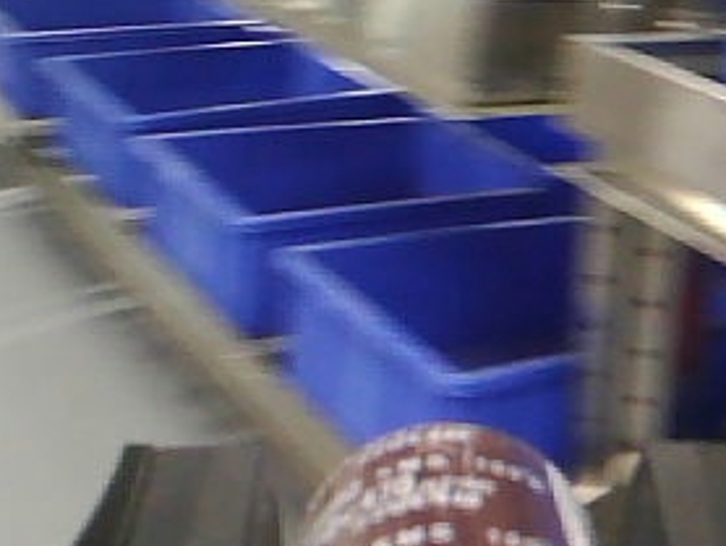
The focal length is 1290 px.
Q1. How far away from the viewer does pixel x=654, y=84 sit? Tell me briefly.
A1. The camera sees pixel x=654, y=84 at a depth of 90.4 cm.

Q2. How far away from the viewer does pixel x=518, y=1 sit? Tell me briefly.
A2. The camera sees pixel x=518, y=1 at a depth of 112.3 cm.

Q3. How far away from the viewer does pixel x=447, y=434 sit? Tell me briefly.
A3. The camera sees pixel x=447, y=434 at a depth of 12.0 cm.

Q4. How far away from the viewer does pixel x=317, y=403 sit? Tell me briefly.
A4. The camera sees pixel x=317, y=403 at a depth of 134.4 cm.

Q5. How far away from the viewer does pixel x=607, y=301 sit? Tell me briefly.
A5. The camera sees pixel x=607, y=301 at a depth of 107.4 cm.

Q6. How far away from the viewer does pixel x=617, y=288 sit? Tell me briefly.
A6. The camera sees pixel x=617, y=288 at a depth of 106.5 cm.

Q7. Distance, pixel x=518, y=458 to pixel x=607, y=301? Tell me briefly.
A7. The vector from pixel x=518, y=458 to pixel x=607, y=301 has a length of 97.7 cm.

